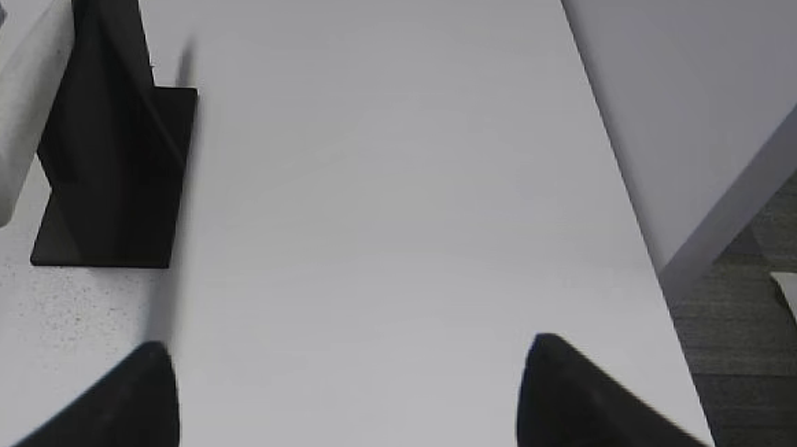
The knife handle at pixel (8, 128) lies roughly 198 millimetres from the fingertips.
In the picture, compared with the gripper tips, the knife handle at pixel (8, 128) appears higher.
